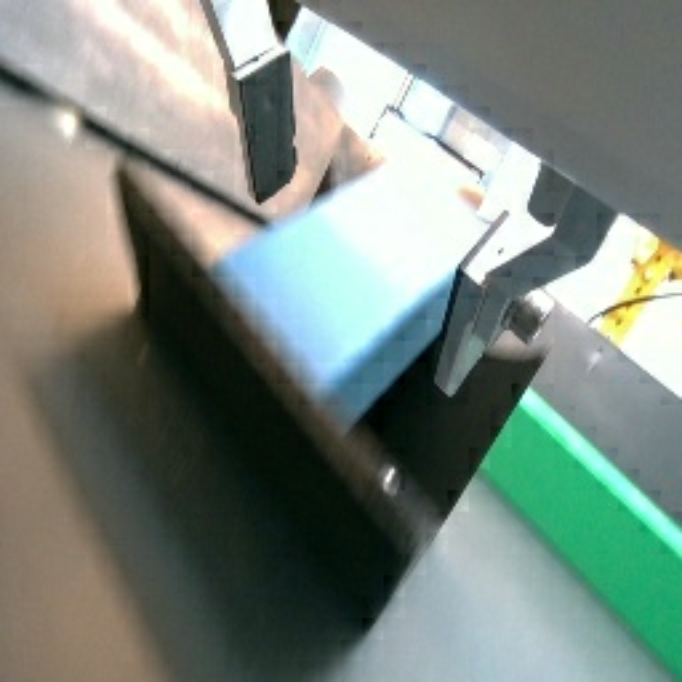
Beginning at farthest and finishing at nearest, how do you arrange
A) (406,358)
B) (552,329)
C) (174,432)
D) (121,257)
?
1. (552,329)
2. (121,257)
3. (406,358)
4. (174,432)

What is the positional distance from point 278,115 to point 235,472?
0.092 m

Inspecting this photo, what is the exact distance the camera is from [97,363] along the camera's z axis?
0.119 metres

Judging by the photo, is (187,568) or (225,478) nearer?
(187,568)

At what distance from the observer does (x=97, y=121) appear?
0.280 metres

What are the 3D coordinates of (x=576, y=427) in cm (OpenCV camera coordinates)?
(30.8, 8.2, 52.2)

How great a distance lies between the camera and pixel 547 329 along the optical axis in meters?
0.557

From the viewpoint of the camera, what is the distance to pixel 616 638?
0.778 ft

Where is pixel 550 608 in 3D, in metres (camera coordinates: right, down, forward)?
(0.107, 0.100, 0.204)

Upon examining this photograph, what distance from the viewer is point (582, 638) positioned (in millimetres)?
205

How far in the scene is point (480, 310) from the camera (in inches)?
4.28

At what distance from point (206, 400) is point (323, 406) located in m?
0.058

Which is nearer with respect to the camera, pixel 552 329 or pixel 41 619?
pixel 41 619

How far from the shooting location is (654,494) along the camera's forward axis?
482 millimetres

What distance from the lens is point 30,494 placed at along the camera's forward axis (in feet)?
0.262

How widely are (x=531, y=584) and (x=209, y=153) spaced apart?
13.77 inches

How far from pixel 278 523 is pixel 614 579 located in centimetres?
25.5

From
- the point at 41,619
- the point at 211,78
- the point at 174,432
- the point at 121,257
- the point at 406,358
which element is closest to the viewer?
the point at 41,619

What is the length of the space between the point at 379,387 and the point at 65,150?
0.668ft

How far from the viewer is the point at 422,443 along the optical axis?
17.7cm

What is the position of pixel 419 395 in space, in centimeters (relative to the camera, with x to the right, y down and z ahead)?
(3.7, 1.8, 17.8)

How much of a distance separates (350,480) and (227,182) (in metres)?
0.352

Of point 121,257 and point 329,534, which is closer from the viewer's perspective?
point 329,534
